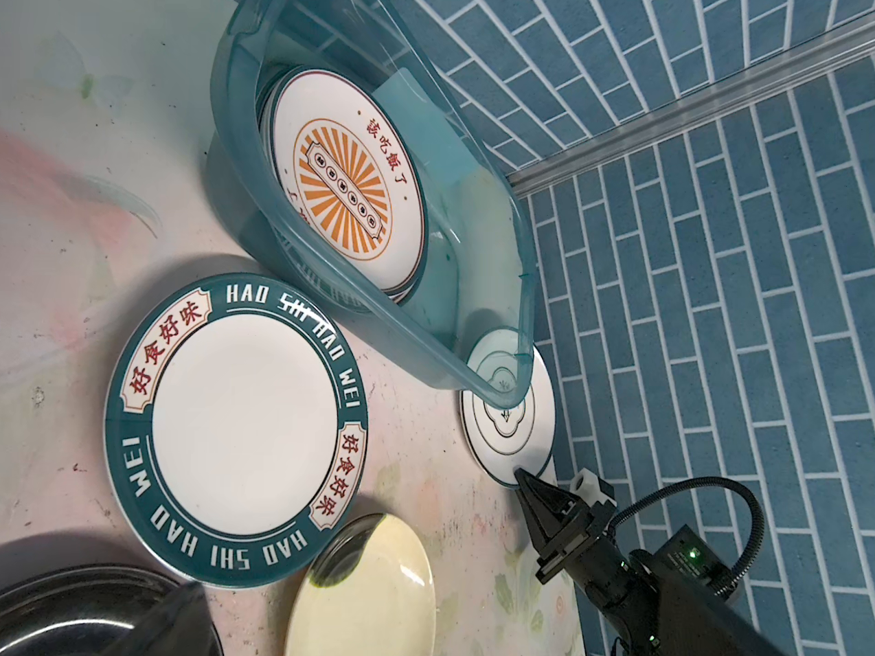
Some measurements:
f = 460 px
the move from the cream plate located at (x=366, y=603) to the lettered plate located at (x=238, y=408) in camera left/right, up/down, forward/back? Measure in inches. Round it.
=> 3 inches left / 6 inches up / 2 inches back
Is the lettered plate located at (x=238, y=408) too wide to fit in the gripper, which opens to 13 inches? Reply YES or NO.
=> NO
